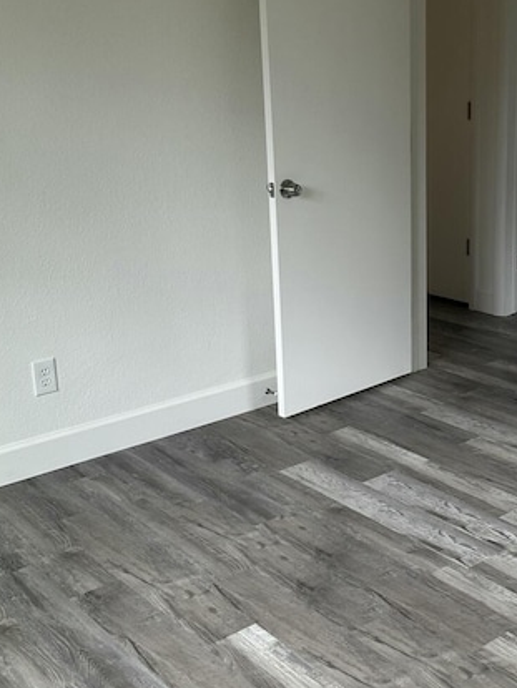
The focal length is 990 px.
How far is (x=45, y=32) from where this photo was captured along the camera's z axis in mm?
3297

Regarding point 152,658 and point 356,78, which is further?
point 356,78

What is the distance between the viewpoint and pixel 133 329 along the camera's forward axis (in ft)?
12.2

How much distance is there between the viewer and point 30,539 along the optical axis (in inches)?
124

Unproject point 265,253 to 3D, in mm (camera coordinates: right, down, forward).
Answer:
(30, -368, 4028)

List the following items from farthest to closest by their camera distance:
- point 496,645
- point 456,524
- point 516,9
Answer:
point 516,9, point 456,524, point 496,645

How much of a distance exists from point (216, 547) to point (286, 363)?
1036mm

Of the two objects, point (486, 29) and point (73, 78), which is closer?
point (73, 78)

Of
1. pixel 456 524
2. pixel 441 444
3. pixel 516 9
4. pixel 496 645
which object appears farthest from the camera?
pixel 516 9

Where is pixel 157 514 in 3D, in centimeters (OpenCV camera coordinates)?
(-32, 55, 327)

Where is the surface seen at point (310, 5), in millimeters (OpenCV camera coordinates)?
(191, -1248, 3626)

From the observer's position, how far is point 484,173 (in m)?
5.19

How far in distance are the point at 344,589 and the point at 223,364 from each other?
1428 mm

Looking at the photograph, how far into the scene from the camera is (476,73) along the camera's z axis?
510 centimetres

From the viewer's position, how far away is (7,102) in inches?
129

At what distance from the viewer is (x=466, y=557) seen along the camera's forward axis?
113 inches

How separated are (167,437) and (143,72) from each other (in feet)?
4.48

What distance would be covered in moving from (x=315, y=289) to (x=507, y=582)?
1.52 meters

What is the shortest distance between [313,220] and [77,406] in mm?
1119

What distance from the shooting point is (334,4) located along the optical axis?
12.1 feet

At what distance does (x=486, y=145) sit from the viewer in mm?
5142

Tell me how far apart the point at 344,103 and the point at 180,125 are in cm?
65

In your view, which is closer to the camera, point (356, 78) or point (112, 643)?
point (112, 643)
